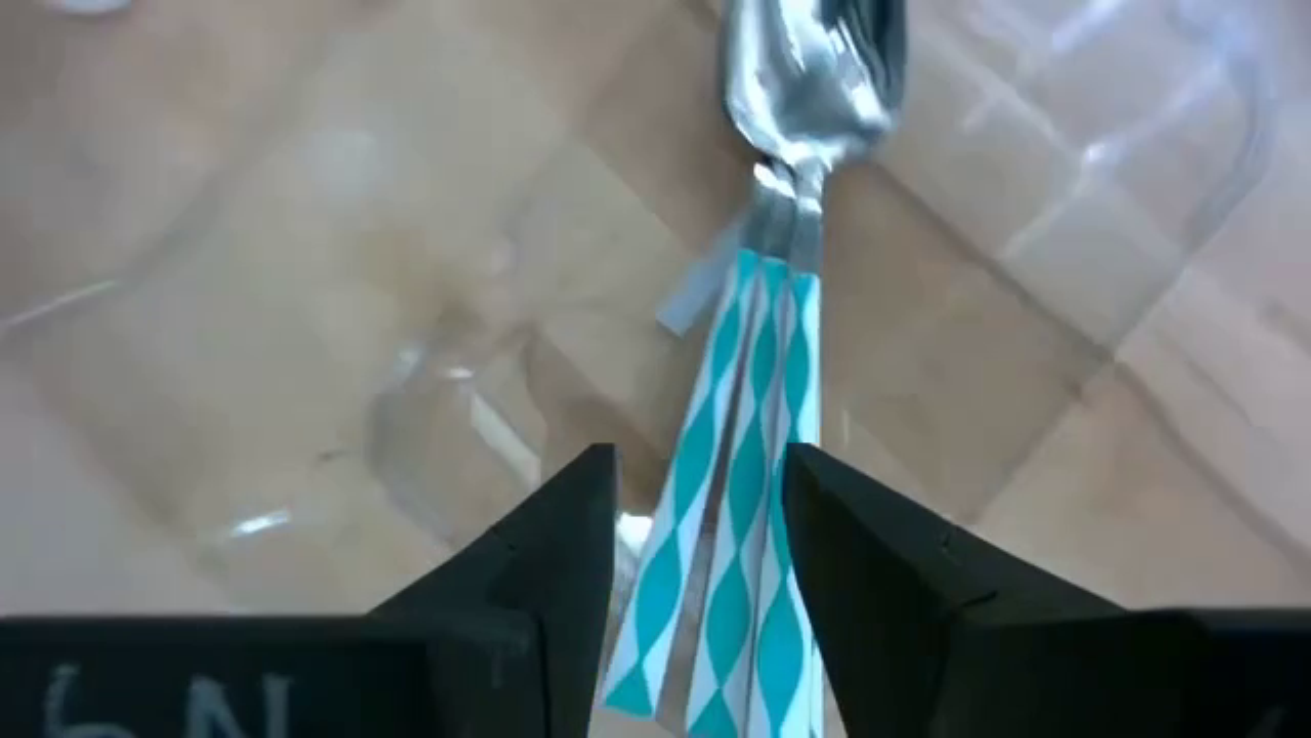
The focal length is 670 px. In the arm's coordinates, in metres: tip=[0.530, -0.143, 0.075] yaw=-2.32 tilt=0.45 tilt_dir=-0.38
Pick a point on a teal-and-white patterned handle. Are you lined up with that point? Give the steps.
Teal-and-white patterned handle: at (785, 669)
Going straight down, the gripper lands at: (733, 451)
Gap right in the picture ≈ 0.012 m
Gap up in the picture ≈ -0.052 m
Picture right, in the arm's axes = (cos(yaw), sin(yaw)) = (cos(-2.32), sin(-2.32)) = (-0.681, -0.732)
Picture up, in the arm's axes = (-sin(yaw), cos(yaw)) = (0.732, -0.681)
Move = gap right · picture right + gap up · picture up = 0.012 · (-0.681, -0.732) + (-0.052) · (0.732, -0.681) = (-0.046, 0.027) m
New position = tip + move = (0.530, -0.143) + (-0.046, 0.027) = (0.484, -0.116) m
Length of the move = √((-0.046)² + 0.027²) = 0.053 m
Lined up (within 0.02 m)? 0.053 ≥ 0.02, so no
